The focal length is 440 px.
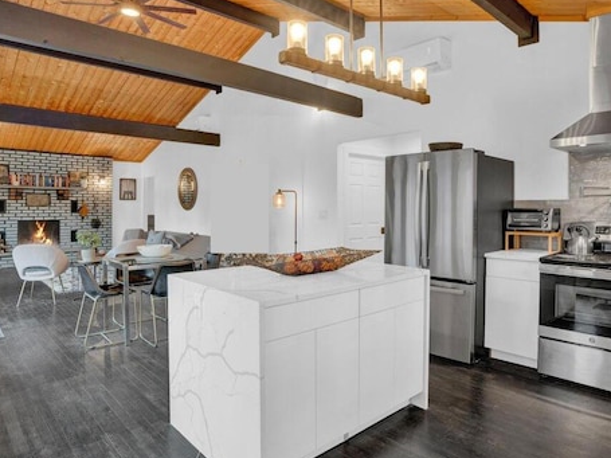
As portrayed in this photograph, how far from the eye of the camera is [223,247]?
26.3 feet

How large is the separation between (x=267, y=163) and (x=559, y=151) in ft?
15.0

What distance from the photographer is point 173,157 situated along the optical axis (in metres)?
10.5

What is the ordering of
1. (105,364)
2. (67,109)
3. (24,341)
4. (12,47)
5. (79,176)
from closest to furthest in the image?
(105,364) → (24,341) → (12,47) → (67,109) → (79,176)

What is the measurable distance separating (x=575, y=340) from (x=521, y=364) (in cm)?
60

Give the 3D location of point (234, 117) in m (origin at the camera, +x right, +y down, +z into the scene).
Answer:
(-1.33, -2.15, 8.62)

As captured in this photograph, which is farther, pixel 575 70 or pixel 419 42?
pixel 419 42

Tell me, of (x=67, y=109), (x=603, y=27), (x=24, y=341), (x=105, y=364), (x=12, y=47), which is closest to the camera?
(x=603, y=27)

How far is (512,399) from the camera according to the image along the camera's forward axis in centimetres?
298

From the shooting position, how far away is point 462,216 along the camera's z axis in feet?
12.0

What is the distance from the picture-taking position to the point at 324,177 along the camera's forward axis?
6330 mm

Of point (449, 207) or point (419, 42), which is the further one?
point (419, 42)

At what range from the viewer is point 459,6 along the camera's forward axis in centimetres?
405

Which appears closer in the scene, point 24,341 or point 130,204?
point 24,341

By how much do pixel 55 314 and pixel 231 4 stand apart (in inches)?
178

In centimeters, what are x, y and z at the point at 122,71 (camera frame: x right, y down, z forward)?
(-297, -259, 758)

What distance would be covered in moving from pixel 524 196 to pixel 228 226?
516cm

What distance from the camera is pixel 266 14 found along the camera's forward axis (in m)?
6.33

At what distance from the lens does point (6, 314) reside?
5.88 meters

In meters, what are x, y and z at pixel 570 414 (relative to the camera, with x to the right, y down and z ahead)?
(1.75, 1.23, 2.72)

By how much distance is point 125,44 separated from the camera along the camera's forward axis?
4.61 meters

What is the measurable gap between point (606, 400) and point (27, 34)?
5626 millimetres

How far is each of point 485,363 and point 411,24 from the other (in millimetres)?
3766
